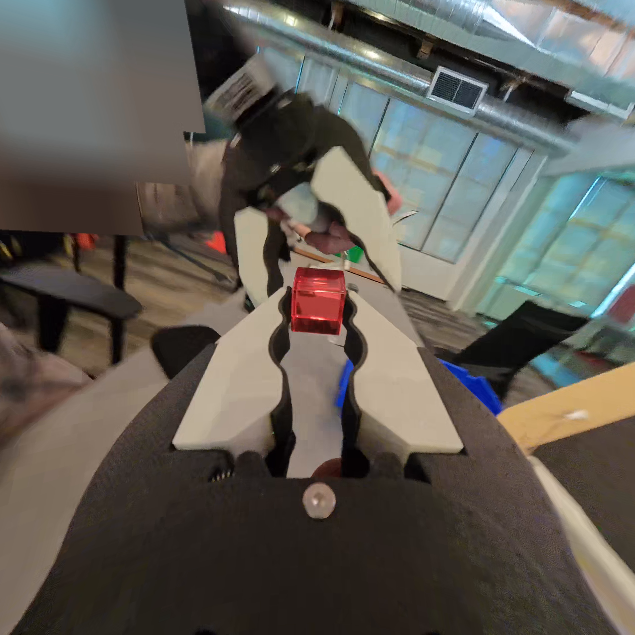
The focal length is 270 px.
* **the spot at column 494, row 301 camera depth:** 482.8 centimeters.
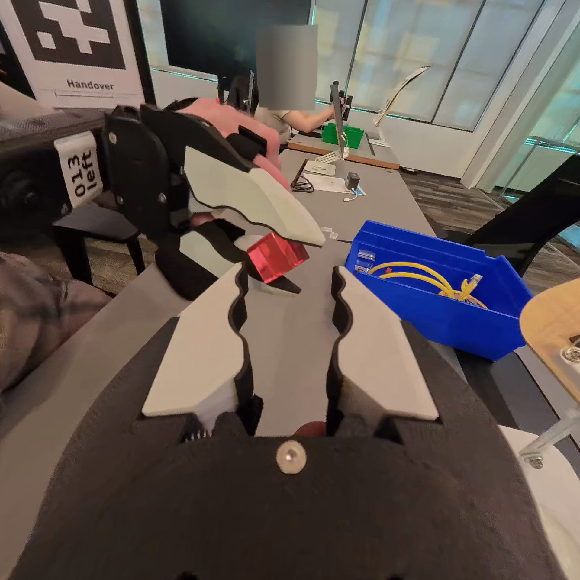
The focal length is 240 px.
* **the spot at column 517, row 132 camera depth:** 368.5 centimeters.
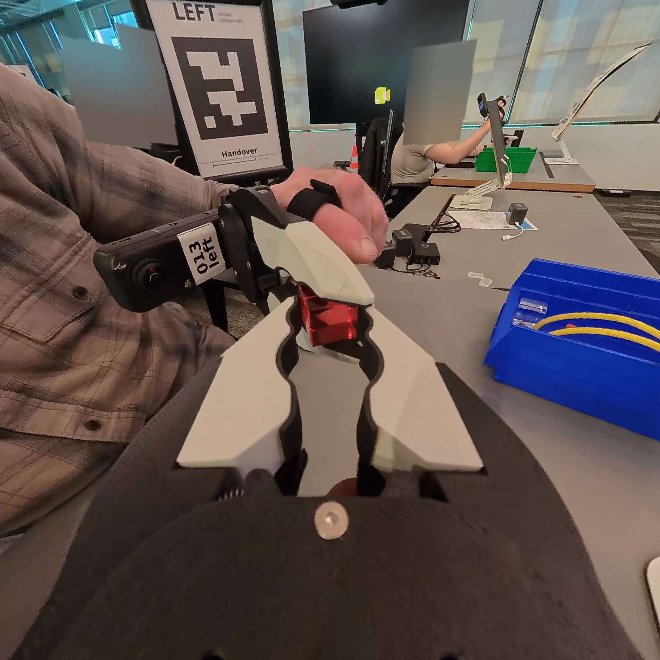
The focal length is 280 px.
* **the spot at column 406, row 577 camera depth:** 4.3 centimeters.
